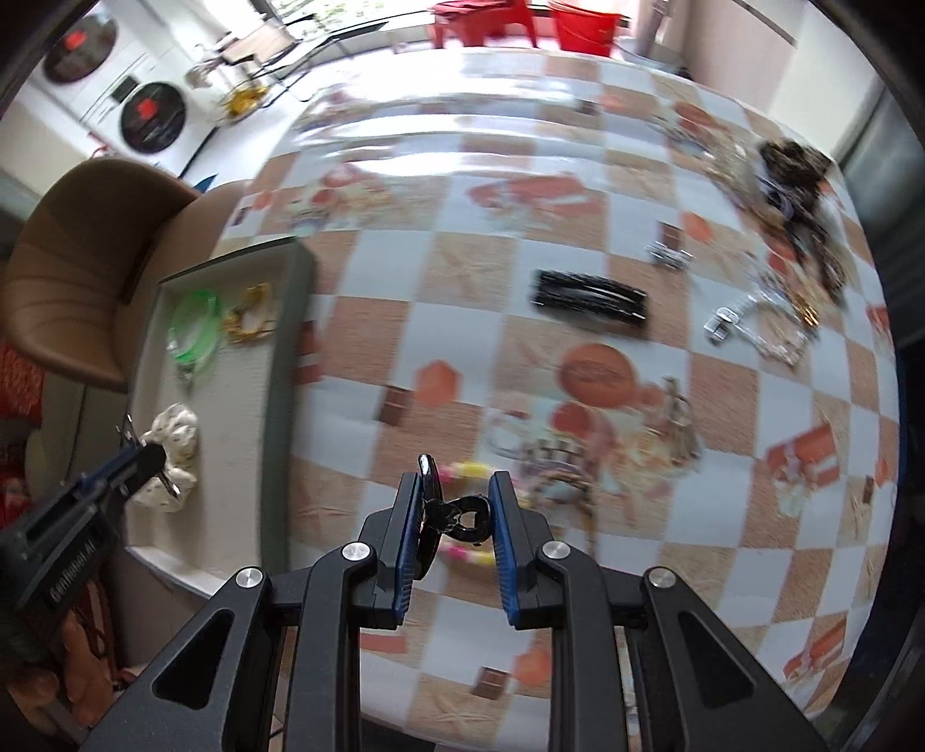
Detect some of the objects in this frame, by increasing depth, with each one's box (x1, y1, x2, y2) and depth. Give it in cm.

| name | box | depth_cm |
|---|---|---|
| colorful beaded bracelet | [439, 461, 529, 566] | 20.4 |
| grey rectangular tray | [125, 238, 314, 596] | 23.8 |
| white scrunchie | [133, 403, 198, 512] | 24.2 |
| gold bracelet | [223, 282, 273, 344] | 27.3 |
| green bracelet | [167, 290, 222, 380] | 28.6 |

